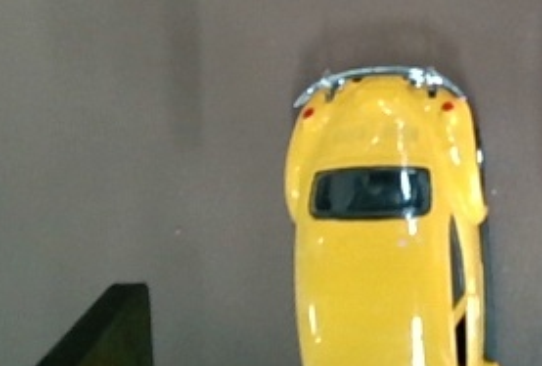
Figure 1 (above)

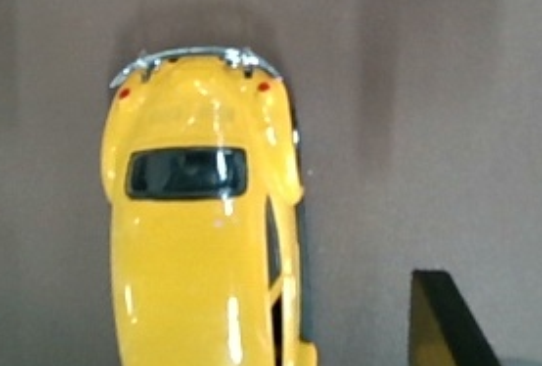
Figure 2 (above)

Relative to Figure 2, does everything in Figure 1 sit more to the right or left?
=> right
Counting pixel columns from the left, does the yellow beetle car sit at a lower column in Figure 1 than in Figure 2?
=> no
